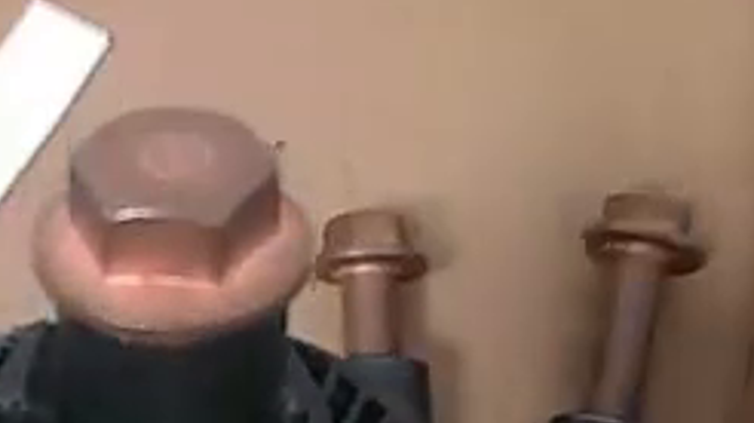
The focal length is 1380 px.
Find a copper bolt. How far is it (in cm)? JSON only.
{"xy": [372, 255], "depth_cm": 24.0}
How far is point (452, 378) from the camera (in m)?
0.246
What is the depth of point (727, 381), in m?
0.242
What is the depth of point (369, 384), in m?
0.121
